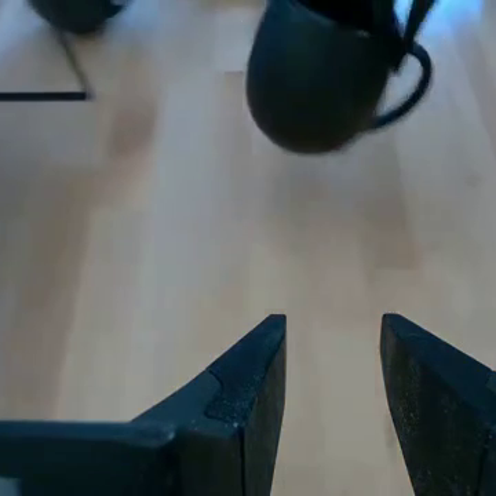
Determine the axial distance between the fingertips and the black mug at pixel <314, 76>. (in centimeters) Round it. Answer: about 20cm
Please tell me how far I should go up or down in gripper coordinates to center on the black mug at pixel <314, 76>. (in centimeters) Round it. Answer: 6cm up
